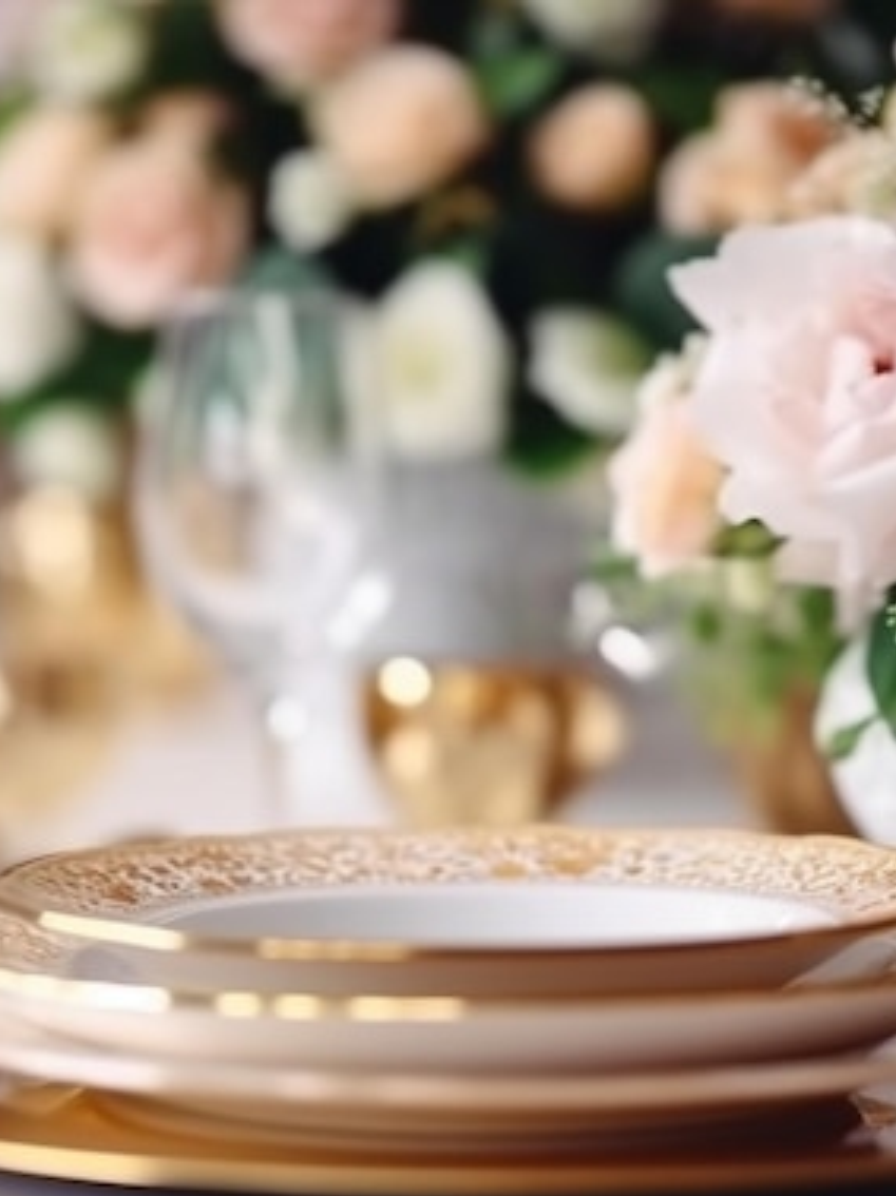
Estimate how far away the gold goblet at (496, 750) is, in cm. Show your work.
Opposite edges: (368, 739), (628, 739)
Physical size ≈ 8.6 cm
Size in the image = 628 − 368 = 260 px
Focal length ≈ 5200 px
Distance = focal length × physical size ÷ size in the image = 5200 × 8.6 ÷ 260 = 172.0 cm
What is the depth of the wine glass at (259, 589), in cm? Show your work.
Opposite edges: (276, 290), (279, 822)
Physical size ≈ 18.4 cm
Size in the image = √((279 − 276)² + (822 − 290)²) = 532 px
Distance = focal length × physical size ÷ size in the image = 5200 × 18.4 ÷ 532 = 179.8 cm
